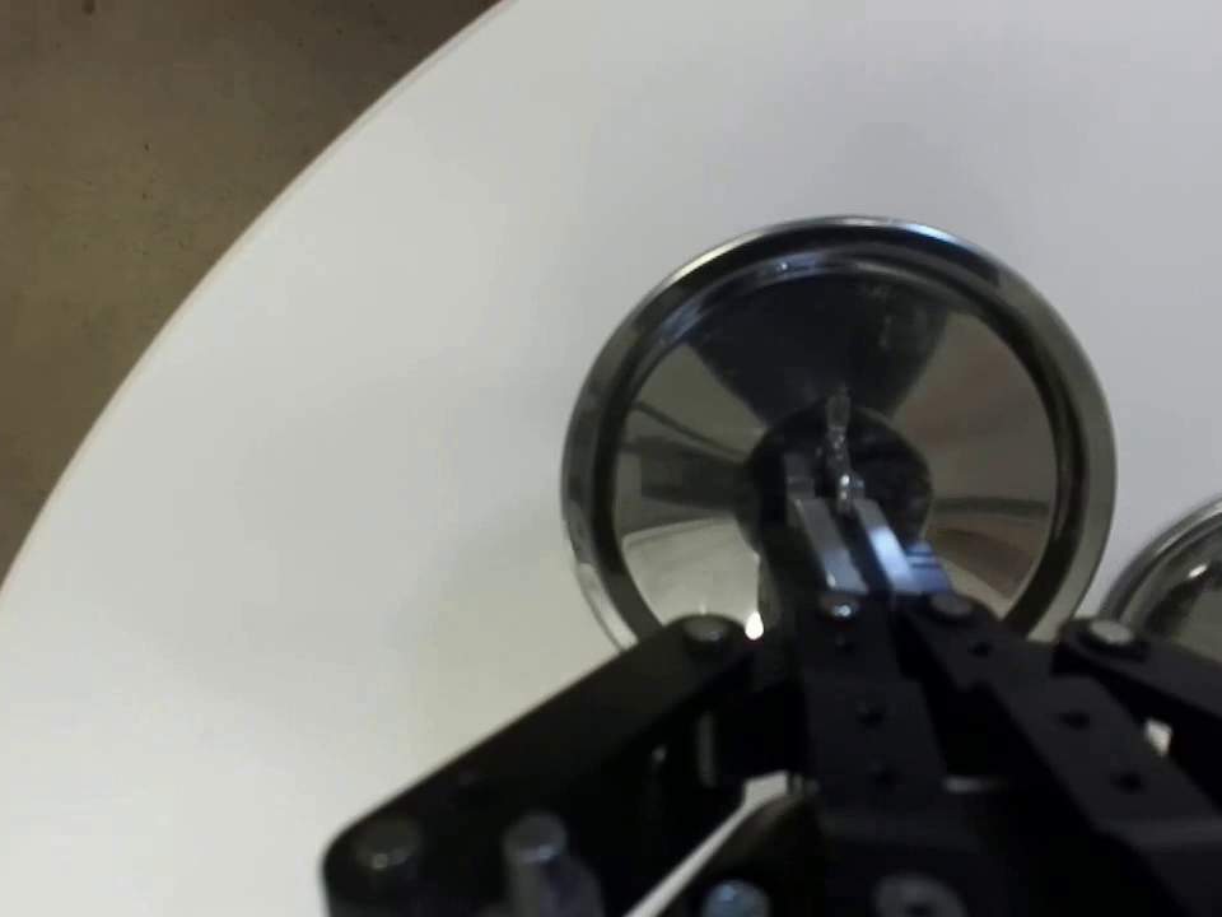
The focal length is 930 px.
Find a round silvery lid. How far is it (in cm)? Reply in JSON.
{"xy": [857, 313], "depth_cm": 18.1}
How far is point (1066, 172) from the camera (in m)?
0.202
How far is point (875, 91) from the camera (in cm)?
20.5
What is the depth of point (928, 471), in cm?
18.8
